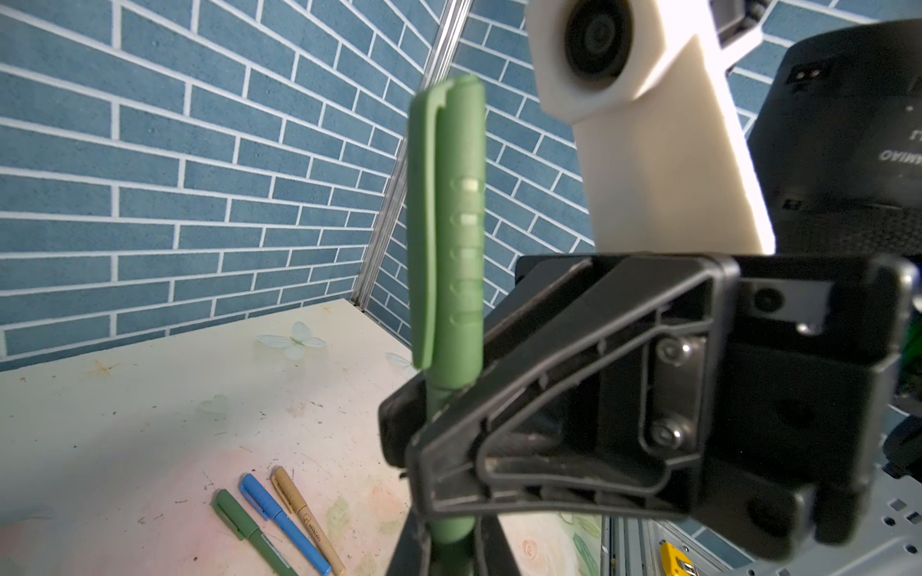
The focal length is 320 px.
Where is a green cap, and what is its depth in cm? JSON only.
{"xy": [225, 505], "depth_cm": 33.5}
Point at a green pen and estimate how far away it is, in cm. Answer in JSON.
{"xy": [446, 145], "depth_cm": 6.0}
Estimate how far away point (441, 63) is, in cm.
63.7
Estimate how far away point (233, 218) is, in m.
0.479
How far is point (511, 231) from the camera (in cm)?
65.8
